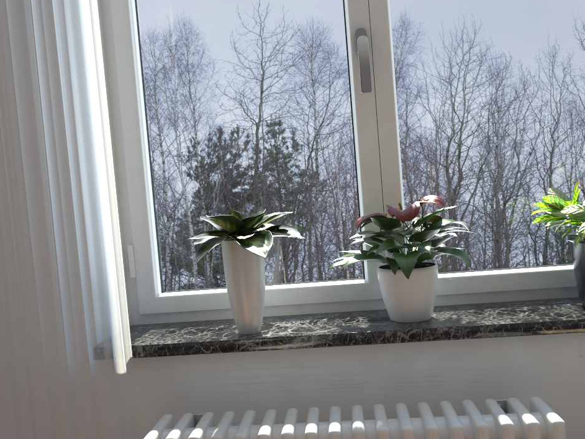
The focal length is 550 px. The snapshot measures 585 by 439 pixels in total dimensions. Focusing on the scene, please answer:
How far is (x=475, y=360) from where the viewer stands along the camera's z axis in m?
1.30

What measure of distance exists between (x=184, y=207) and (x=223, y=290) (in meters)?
0.27

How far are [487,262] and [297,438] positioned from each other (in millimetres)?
742

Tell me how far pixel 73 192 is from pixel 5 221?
0.19m

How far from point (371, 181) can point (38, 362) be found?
3.18 ft

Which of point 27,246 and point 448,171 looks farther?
point 448,171

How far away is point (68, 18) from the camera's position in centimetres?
128

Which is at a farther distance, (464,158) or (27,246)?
(464,158)

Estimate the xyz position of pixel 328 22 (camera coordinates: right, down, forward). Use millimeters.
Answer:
(101, -554, 1564)

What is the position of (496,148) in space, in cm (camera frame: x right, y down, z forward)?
(57, -20, 153)

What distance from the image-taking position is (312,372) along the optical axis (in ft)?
4.39

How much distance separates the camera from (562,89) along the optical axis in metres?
1.51

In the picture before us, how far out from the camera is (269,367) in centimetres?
135

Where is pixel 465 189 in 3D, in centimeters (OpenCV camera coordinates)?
(48, -9, 154)

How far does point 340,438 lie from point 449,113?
3.02 ft

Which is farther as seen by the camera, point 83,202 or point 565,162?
point 565,162

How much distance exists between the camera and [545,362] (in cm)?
129

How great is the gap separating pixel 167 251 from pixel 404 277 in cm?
71

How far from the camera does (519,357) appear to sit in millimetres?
1293

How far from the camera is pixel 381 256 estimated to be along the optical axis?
4.53 feet

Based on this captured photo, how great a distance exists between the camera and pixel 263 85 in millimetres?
1586
